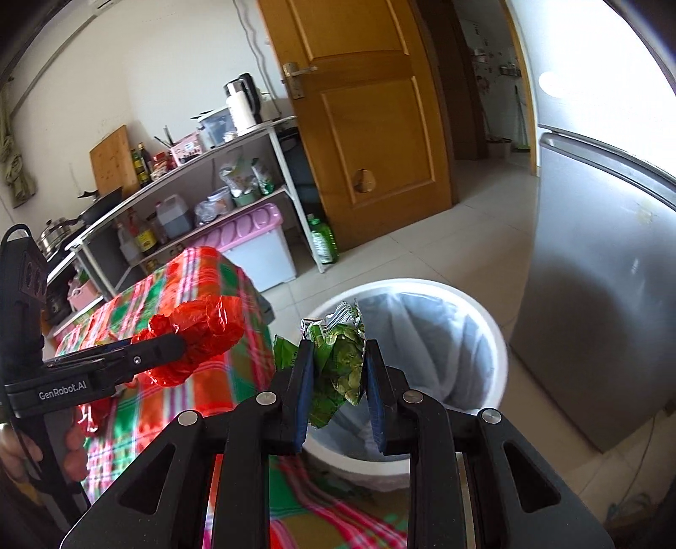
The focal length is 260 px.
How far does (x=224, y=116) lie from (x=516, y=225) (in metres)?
1.613

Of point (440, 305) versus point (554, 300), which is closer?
point (440, 305)

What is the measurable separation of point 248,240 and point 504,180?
6.405 ft

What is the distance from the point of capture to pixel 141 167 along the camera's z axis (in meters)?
1.004

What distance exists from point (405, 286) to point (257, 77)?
1437 millimetres

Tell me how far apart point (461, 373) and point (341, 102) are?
115.8 cm

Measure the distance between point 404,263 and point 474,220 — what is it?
0.569 m

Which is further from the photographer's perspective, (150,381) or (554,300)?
(554,300)

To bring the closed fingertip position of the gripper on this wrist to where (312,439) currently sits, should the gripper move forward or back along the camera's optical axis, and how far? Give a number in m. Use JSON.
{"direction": "forward", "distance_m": 0.074}

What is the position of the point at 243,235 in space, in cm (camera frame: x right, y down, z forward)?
(-41.2, -21.6, 108.7)

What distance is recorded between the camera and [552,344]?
44.7 cm

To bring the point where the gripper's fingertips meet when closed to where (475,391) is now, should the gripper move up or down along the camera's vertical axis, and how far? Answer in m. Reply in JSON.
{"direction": "down", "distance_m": 0.092}

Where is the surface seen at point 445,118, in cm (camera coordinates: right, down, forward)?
(62.3, -94.2, 117.1)

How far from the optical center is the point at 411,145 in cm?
118.0

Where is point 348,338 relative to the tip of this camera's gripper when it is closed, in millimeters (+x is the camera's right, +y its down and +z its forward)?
(4, -12, -15)

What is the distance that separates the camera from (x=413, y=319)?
1.155 ft

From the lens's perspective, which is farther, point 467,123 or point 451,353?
point 467,123

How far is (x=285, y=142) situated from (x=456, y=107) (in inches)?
74.88

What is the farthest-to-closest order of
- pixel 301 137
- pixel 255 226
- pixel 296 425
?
pixel 255 226, pixel 301 137, pixel 296 425

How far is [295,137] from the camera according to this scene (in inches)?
48.75

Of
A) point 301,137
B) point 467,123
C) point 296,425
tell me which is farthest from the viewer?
point 467,123

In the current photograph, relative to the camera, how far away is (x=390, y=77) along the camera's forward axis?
3.120 feet

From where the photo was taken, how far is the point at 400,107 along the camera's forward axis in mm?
1053

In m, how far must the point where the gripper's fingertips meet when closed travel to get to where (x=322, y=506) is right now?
0.181

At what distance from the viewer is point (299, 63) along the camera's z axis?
810 millimetres

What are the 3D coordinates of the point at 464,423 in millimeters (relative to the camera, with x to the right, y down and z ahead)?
(41, 44, 67)

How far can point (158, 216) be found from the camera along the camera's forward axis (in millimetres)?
1097
